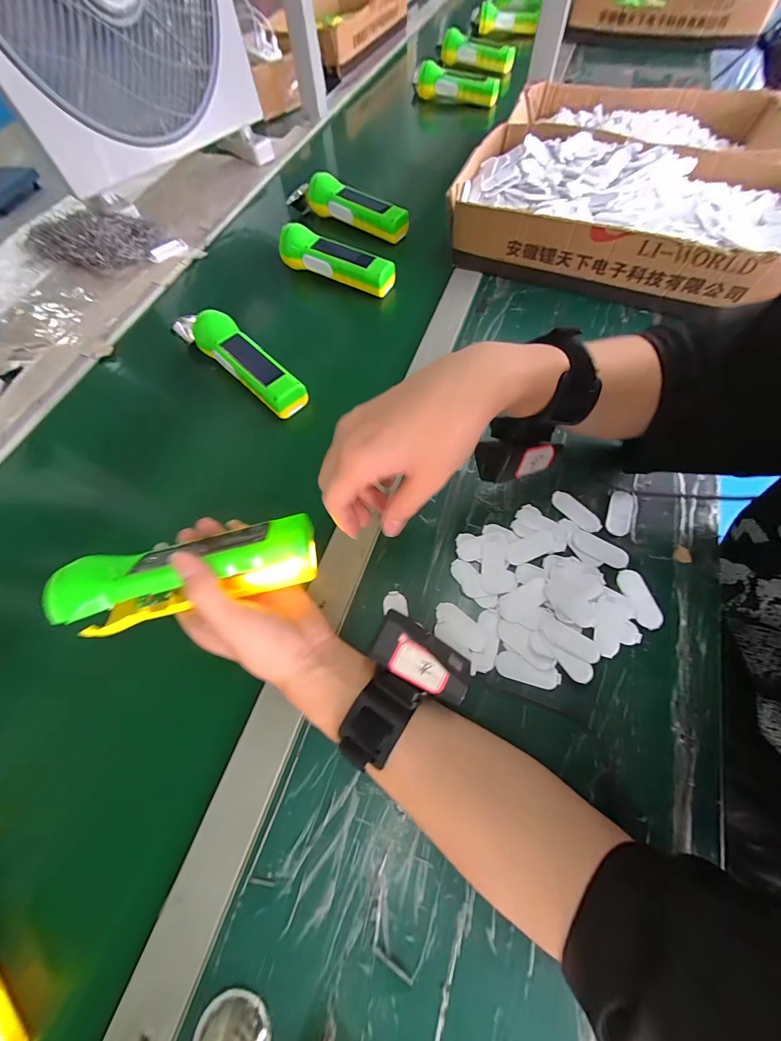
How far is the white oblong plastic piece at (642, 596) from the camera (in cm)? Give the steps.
Endpoints: (622, 570), (656, 630)
True size ≈ 5.8 cm
Size in pixels = √((656 − 622)² + (630 − 570)²) = 69 px
Focal length ≈ 350 px
Depth = focal length × true size / size in pixels = 350 × 5.8 / 69 = 29.4 cm
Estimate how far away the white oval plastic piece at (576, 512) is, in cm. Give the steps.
Endpoints: (553, 494), (600, 530)
True size ≈ 5.7 cm
Size in pixels = √((600 − 553)² + (530 − 494)²) = 59 px
Depth = focal length × true size / size in pixels = 350 × 5.7 / 59 = 33.8 cm
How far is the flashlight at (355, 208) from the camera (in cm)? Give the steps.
Endpoints: (300, 185), (406, 235)
True size ≈ 18.1 cm
Size in pixels = √((406 − 300)² + (235 − 185)²) = 117 px
Depth = focal length × true size / size in pixels = 350 × 18.1 / 117 = 54.1 cm
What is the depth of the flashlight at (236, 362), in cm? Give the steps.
Endpoints: (188, 315), (304, 408)
True size ≈ 17.7 cm
Size in pixels = √((304 − 188)² + (408 − 315)²) = 149 px
Depth = focal length × true size / size in pixels = 350 × 17.7 / 149 = 41.6 cm
